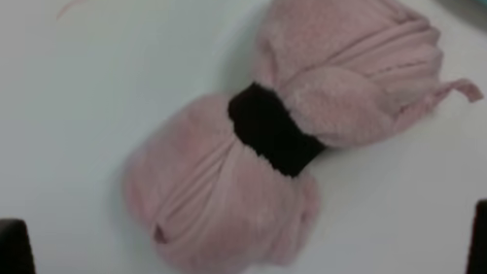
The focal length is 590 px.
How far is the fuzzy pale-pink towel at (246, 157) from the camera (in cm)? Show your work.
Real size ≈ 18.1 cm
Edges: (152, 239), (415, 12)
Apparent size = √((415 − 152)² + (239 − 12)²) = 347 px
Distance = focal length × real size / apparent size = 590 × 18.1 / 347 = 30.8 cm
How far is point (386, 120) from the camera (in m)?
0.298
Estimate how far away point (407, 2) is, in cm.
35.5
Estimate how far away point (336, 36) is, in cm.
28.7
